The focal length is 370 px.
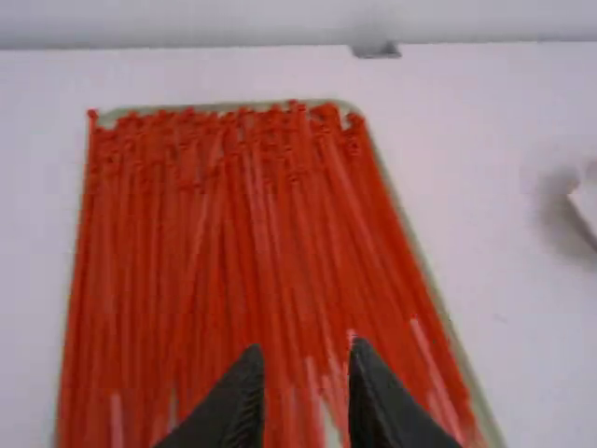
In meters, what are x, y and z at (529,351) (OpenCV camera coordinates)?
(0.170, 0.094, 0.275)

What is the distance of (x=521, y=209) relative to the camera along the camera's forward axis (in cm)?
35.4

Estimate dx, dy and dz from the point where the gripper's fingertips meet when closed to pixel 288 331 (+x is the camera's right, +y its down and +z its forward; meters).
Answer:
(-0.013, 0.038, 0.157)

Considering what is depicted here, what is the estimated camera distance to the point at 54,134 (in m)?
0.327

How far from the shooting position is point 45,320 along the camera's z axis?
24.0 centimetres

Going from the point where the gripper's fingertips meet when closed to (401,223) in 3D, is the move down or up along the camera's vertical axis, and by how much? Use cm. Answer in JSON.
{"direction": "up", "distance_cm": 3.8}

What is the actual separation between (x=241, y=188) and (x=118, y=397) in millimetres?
174

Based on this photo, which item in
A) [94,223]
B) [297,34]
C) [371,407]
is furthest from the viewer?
[297,34]

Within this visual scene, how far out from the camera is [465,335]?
276 mm

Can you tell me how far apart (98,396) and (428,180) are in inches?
12.57

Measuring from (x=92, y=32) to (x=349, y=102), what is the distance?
30.3cm

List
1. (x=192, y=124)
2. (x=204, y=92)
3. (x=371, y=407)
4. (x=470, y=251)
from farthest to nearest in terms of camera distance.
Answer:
(x=204, y=92), (x=192, y=124), (x=470, y=251), (x=371, y=407)

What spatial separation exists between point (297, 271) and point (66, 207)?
19.1 centimetres

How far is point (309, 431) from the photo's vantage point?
223 mm

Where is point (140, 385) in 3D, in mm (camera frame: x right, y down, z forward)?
(-102, 97, 222)

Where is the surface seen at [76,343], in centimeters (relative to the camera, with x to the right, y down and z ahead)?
(-14.7, 7.4, 23.0)

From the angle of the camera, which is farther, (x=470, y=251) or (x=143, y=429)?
(x=470, y=251)

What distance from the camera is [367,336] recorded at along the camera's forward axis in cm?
25.8

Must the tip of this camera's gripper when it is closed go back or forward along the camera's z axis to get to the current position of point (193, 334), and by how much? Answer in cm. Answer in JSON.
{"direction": "forward", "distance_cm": 14.8}

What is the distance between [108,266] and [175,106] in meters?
0.176

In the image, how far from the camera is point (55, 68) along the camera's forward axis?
377mm

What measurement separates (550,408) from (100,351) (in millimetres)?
307

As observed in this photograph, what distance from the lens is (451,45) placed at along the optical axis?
50.9 centimetres

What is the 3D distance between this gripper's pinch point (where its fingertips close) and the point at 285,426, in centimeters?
15.5

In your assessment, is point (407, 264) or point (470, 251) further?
point (470, 251)

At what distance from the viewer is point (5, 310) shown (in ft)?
0.788
